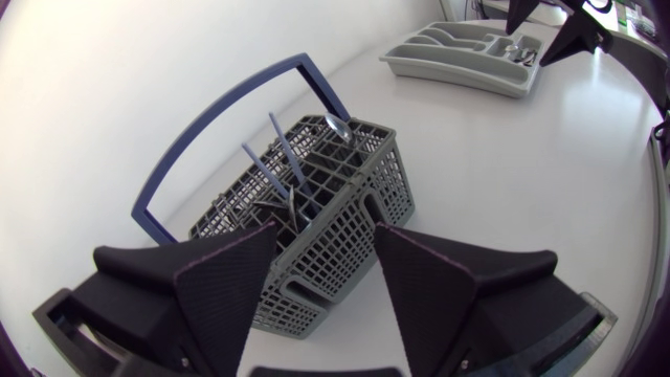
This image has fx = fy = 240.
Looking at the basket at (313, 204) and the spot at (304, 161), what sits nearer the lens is the basket at (313, 204).
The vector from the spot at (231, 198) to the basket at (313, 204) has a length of 114 millimeters.
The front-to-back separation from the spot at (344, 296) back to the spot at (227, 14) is 281 millimeters.
